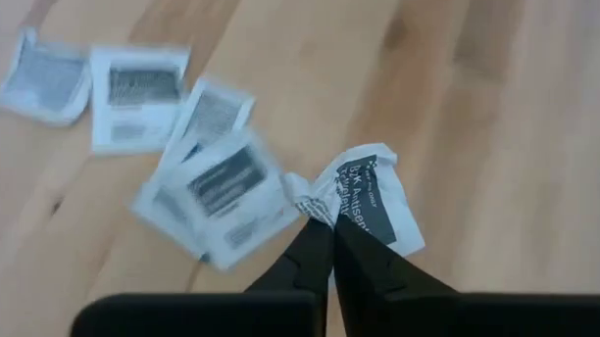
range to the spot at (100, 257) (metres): 0.152
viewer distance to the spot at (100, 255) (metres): 0.152
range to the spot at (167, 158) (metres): 0.162
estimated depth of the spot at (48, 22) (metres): 0.174
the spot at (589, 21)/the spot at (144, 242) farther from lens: spot at (589, 21)
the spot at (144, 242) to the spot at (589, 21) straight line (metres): 0.311
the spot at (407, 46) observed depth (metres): 0.195
